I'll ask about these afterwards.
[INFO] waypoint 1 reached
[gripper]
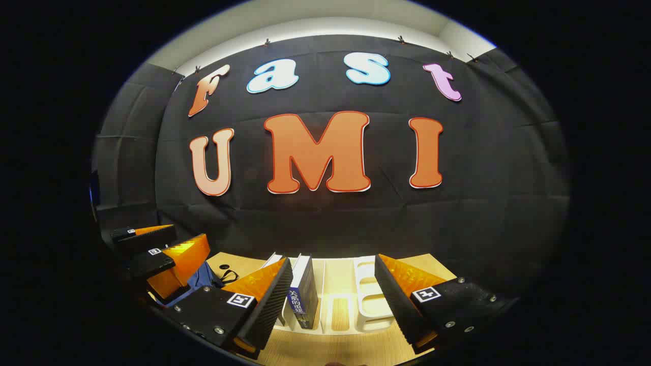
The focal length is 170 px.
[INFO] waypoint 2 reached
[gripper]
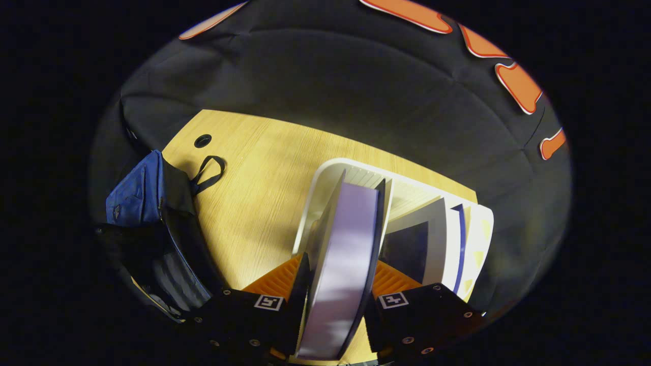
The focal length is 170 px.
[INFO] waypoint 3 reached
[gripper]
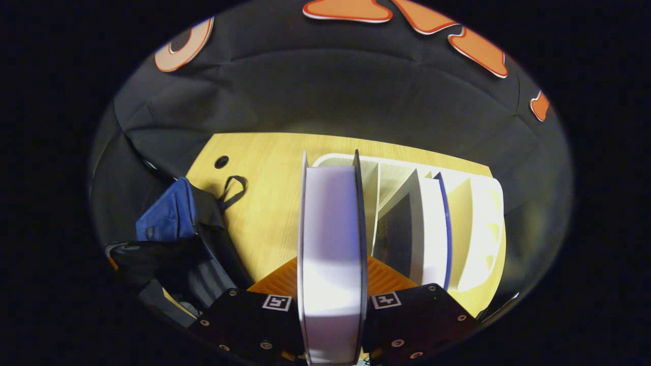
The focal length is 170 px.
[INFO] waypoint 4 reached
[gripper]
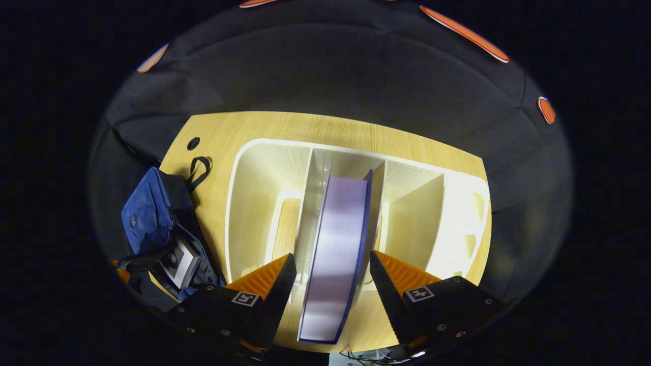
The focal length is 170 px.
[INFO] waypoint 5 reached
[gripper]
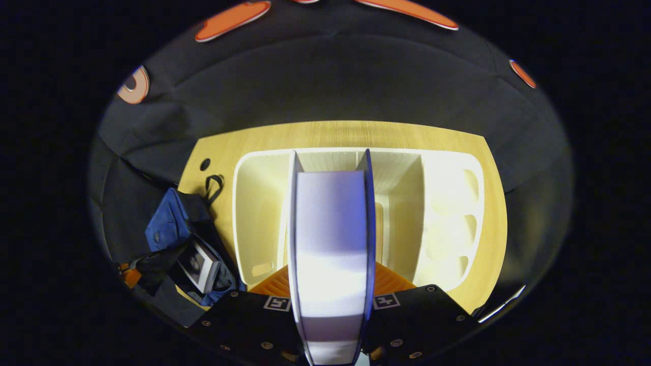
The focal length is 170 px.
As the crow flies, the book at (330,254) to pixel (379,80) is 0.307 meters.
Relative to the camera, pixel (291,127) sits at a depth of 0.456 meters.
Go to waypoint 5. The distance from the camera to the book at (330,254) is 0.077 meters.
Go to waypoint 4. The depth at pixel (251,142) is 0.167 meters.
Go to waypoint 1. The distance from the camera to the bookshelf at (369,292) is 0.285 meters.
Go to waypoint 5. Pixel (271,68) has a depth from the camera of 0.195 meters.
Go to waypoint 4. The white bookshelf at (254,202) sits 0.235 meters from the camera.
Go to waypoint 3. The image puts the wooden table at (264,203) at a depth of 0.371 meters.
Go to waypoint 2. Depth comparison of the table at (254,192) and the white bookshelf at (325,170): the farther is the table.
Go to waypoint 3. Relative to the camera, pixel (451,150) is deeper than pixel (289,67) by 0.175 meters.
